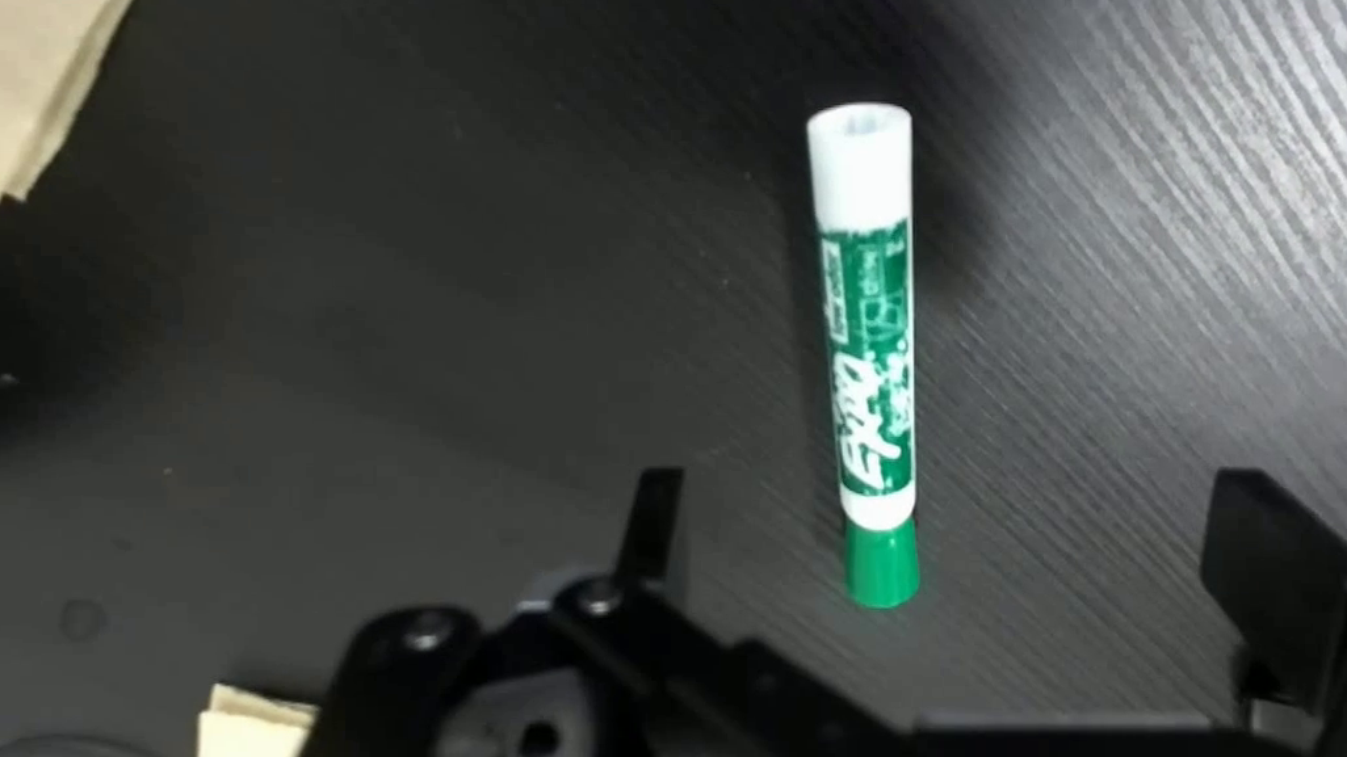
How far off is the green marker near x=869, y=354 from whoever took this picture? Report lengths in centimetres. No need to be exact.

19cm

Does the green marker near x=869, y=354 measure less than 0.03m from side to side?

yes

